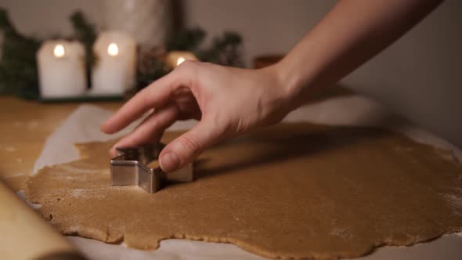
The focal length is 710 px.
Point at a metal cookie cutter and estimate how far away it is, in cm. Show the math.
Location: (143, 169)
Edges: (110, 164), (193, 176)
Size in pixels = sqrt((193 - 110)^2 + (176 - 164)^2) = 84 px
Physical size ≈ 6.9 cm
Distance from the camera = focal length * physical size / size in pixels = 710 * 6.9 / 84 = 58.3 cm
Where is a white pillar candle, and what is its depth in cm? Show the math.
Location: (113, 63)
Edges: (110, 94), (117, 32)
Size in pixels = sqrt((117 - 110)^2 + (94 - 32)^2) = 62 px
Physical size ≈ 7.8 cm
Distance from the camera = focal length * physical size / size in pixels = 710 * 7.8 / 62 = 89.3 cm
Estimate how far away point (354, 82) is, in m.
1.17
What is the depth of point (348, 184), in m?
0.60
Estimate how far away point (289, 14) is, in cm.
114.6
